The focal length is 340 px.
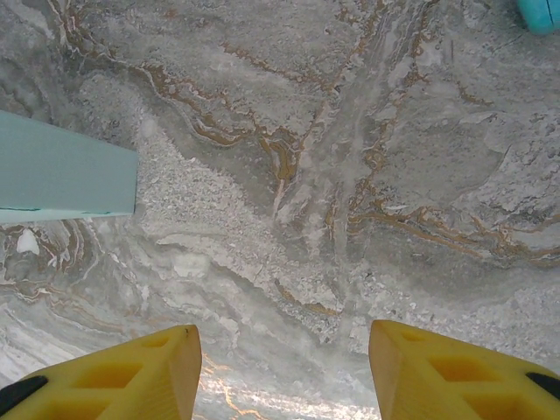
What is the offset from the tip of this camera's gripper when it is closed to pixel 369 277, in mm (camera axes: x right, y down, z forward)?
(46, 0, 87)

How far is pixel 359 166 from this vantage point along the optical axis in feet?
0.60

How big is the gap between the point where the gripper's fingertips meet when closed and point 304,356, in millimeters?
106

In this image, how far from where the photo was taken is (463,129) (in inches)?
6.69

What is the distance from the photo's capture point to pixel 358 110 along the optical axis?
0.18m

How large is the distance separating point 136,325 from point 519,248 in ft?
0.73

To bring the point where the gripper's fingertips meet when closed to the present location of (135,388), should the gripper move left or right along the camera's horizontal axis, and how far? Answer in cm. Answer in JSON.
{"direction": "left", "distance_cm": 2.7}

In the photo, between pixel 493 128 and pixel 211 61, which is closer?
pixel 493 128

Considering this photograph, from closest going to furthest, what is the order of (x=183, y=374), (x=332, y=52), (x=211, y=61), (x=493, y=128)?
(x=183, y=374), (x=493, y=128), (x=332, y=52), (x=211, y=61)

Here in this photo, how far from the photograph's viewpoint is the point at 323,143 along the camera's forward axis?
0.19 meters

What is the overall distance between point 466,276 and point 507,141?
0.226ft

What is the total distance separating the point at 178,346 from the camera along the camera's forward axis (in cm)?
7.8

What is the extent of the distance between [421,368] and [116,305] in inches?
8.28

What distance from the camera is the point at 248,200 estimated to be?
0.656ft

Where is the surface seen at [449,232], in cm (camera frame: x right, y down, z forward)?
(8.4, 1.1, 17.0)

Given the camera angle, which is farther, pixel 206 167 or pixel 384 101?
pixel 206 167

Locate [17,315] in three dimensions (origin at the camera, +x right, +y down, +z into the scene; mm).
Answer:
(-193, 77, 246)

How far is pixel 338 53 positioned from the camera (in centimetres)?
18.8

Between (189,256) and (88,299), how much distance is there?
0.08m

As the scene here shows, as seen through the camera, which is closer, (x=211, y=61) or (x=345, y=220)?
(x=345, y=220)

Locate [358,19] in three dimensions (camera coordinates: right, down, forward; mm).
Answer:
(42, -104, 186)

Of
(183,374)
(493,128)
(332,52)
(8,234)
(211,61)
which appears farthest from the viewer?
(8,234)

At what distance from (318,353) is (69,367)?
142mm

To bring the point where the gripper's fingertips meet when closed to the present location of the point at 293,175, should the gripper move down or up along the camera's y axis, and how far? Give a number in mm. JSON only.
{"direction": "up", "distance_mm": 55}

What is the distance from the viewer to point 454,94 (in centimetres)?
17.1

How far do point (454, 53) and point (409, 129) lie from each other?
4.3 centimetres

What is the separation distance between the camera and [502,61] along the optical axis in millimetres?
166
